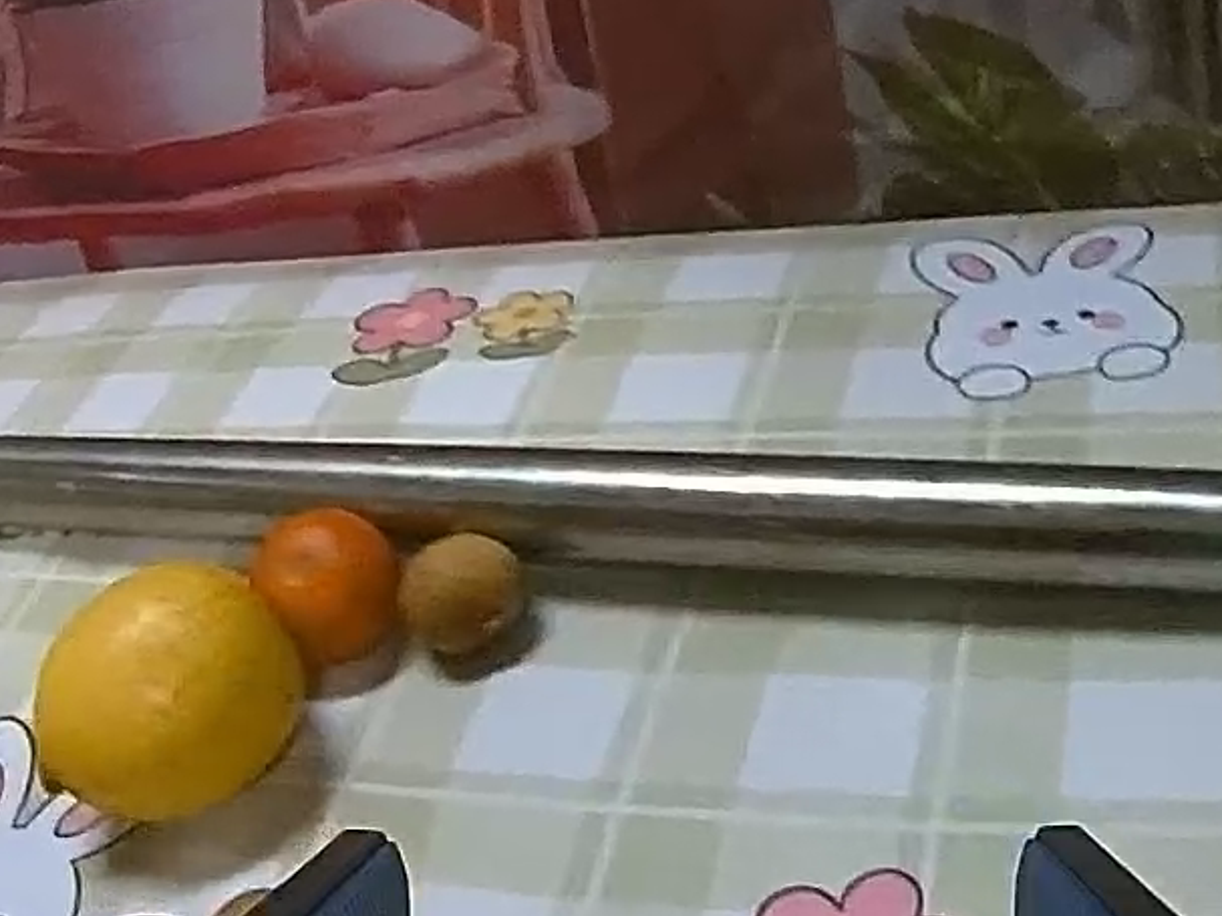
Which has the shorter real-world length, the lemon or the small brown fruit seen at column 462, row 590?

the small brown fruit

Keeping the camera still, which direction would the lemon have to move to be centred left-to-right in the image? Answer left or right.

right

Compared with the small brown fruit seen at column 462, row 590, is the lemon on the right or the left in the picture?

left

